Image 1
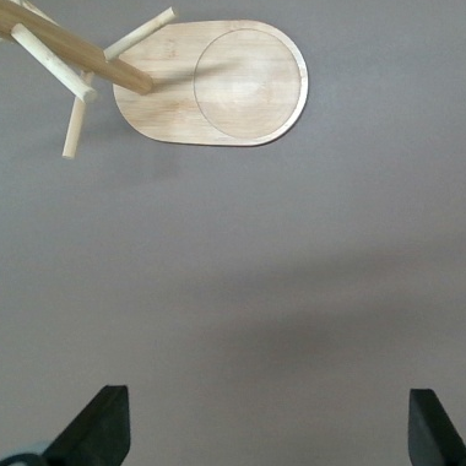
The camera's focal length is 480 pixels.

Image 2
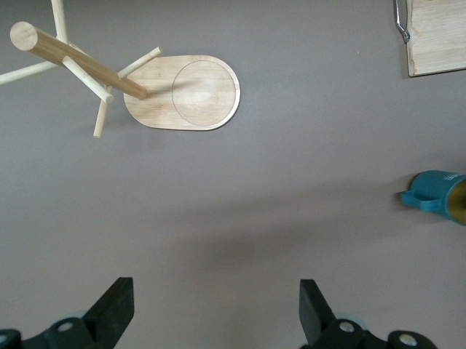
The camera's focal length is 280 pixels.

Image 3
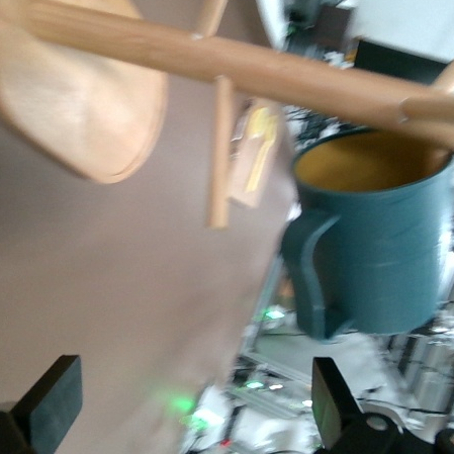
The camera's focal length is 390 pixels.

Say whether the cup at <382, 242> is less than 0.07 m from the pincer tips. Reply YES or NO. NO
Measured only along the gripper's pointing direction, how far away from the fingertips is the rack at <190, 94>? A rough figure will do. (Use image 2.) 0.38 m
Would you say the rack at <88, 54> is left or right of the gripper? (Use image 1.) left
